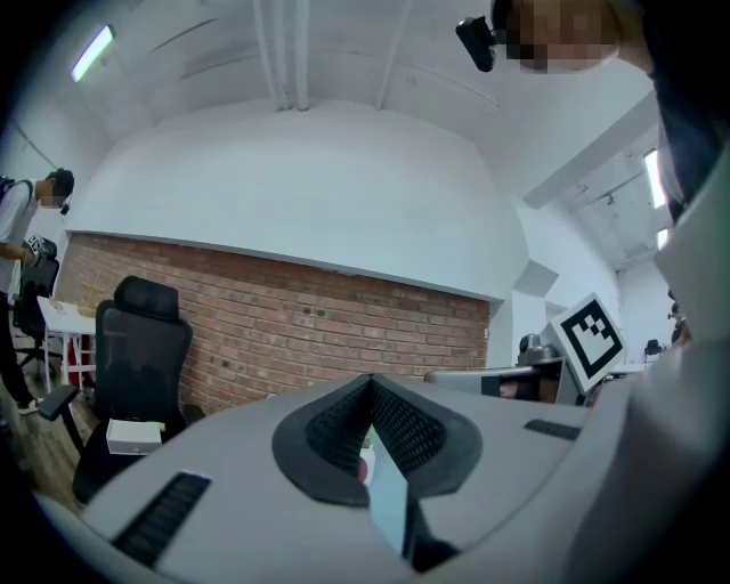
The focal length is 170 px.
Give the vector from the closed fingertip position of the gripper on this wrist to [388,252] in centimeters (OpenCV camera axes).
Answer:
(9.2, -23.6, 72.8)

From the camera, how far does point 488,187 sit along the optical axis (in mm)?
1146

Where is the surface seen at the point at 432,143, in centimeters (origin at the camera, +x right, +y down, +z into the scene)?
(55.1, -124.9, 115.6)

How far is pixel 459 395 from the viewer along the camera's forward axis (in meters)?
0.07

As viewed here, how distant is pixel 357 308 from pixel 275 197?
2.452 feet

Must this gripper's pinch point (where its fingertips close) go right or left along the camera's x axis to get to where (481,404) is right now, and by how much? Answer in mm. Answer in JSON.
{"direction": "right", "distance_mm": 43}

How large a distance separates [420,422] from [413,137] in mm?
1733

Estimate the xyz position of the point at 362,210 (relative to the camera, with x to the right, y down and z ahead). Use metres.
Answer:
(-0.032, -0.420, 0.867)

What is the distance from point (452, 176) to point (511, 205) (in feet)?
1.57

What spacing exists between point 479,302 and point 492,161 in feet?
4.37

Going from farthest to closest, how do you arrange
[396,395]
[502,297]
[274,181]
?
[502,297]
[274,181]
[396,395]

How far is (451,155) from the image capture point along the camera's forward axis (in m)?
1.16

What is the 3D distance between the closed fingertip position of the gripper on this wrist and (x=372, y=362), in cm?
79.8

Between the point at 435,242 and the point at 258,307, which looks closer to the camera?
the point at 258,307

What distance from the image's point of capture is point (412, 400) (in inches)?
2.80

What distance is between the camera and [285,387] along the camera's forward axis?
736 mm

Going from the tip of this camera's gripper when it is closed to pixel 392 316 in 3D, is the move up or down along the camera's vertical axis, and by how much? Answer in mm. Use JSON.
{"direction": "down", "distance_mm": 92}

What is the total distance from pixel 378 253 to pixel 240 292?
2.473 ft

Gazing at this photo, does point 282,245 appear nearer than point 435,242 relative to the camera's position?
Yes

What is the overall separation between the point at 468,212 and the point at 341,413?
51.21 inches

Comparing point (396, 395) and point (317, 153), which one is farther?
point (317, 153)

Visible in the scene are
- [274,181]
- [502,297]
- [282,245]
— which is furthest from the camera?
[502,297]

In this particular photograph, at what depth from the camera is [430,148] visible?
3.688 feet

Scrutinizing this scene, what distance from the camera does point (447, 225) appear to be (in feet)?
3.11

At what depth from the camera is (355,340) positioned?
0.85 m

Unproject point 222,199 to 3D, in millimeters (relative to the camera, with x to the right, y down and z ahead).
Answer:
(-832, -520, 748)

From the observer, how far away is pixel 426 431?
58 mm
